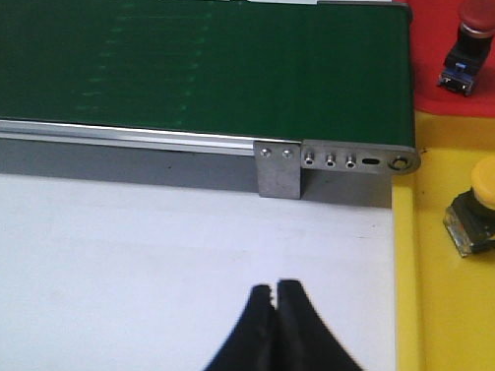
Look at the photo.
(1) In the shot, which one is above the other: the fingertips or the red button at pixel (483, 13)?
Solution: the red button at pixel (483, 13)
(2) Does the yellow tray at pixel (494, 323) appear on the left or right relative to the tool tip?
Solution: right
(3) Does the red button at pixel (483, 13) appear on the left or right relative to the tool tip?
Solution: right
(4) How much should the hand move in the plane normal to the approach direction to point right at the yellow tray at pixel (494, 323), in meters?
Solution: right: 0.144 m; down: 0.127 m
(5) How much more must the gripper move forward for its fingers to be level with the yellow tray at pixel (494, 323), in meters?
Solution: 0.176 m
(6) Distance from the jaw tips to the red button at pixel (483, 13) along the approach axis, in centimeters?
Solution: 31.2 cm
